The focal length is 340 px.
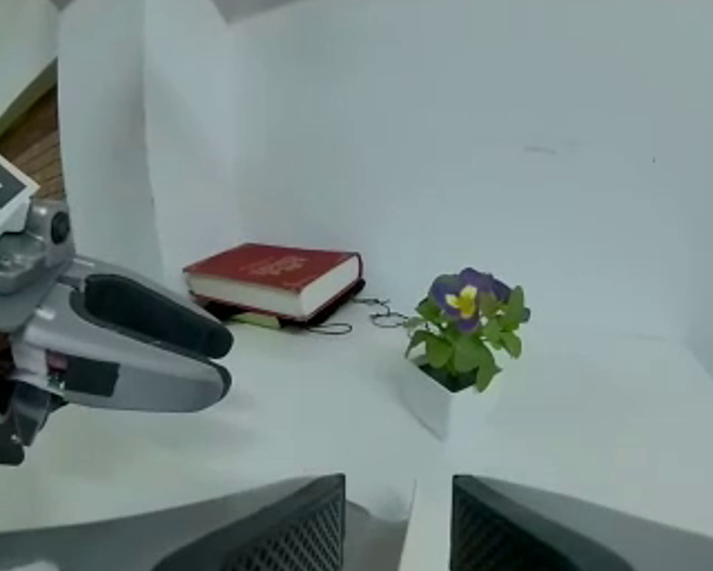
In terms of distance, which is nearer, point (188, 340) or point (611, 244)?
point (188, 340)

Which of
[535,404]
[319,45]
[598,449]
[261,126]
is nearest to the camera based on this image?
[598,449]

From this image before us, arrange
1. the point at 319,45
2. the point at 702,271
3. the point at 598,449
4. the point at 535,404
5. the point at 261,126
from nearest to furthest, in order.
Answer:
the point at 598,449, the point at 535,404, the point at 702,271, the point at 319,45, the point at 261,126

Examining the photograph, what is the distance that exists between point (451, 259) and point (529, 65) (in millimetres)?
311

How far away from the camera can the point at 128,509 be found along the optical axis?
0.711 feet

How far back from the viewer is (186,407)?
0.154m

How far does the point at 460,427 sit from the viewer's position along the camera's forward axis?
0.870ft

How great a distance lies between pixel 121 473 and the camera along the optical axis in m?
0.253

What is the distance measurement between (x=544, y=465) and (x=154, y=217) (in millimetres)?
634

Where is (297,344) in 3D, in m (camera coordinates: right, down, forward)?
(-0.086, 0.084, 0.481)

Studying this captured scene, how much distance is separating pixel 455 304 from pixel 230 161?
57.8 cm

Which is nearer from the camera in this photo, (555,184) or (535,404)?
(535,404)

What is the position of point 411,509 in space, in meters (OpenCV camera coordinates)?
(0.037, 0.166, 0.216)

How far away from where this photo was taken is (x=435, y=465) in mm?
256

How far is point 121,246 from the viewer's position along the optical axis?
1.803 feet

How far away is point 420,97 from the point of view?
47.1 centimetres

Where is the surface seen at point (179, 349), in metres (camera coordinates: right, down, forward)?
(-0.090, 0.030, 0.160)

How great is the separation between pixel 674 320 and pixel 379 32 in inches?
25.29

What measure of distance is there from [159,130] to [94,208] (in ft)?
0.586

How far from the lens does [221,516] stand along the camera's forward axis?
0.074 meters

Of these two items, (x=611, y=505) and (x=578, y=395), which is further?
(x=578, y=395)

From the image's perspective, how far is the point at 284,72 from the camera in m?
0.548

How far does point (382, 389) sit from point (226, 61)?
25.98 inches
